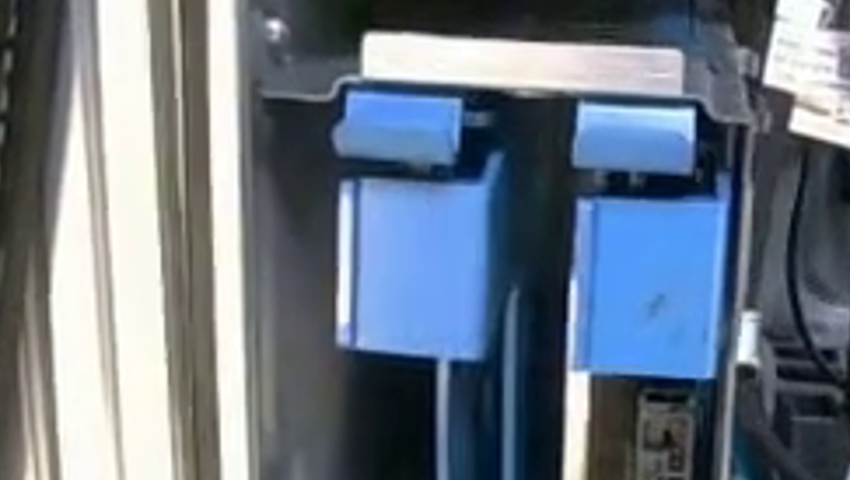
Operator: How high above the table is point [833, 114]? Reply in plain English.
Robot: Its height is 7.5 centimetres.
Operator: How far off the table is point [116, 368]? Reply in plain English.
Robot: It's 0.0 centimetres up.
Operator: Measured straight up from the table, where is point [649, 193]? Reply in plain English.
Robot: Its height is 15.4 centimetres.
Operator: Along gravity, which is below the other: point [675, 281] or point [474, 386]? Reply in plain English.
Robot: It's point [474, 386].
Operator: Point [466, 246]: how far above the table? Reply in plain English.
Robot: Its height is 15.8 centimetres.
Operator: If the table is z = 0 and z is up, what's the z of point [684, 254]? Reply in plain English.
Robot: Its height is 15.6 centimetres.
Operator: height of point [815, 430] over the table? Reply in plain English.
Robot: Its height is 9.5 centimetres.
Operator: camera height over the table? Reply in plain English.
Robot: The camera is at 34.3 centimetres.
